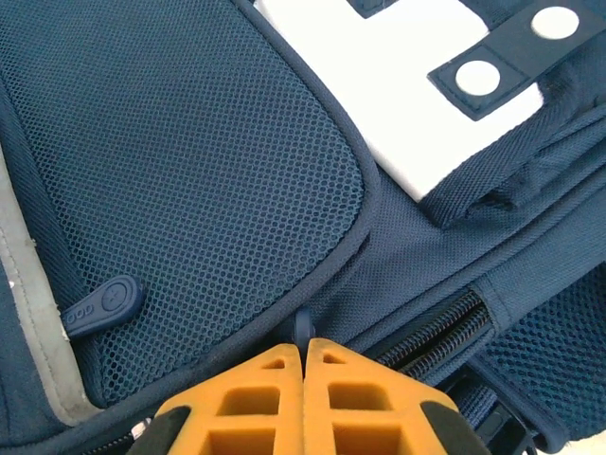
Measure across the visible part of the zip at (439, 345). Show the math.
Real size ≈ 1.1 cm
Endpoints: (425, 325), (448, 357)
Apparent size = sqrt((448 - 425)^2 + (357 - 325)^2) = 39 px
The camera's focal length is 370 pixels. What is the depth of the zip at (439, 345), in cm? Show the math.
Distance = focal length * real size / apparent size = 370 * 1.1 / 39 = 10.4 cm
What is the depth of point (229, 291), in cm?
10.6
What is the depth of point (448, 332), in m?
0.107
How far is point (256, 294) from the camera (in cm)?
10.4
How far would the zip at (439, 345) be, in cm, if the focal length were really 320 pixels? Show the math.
Distance = focal length * real size / apparent size = 320 * 1.1 / 39 = 9.0 cm
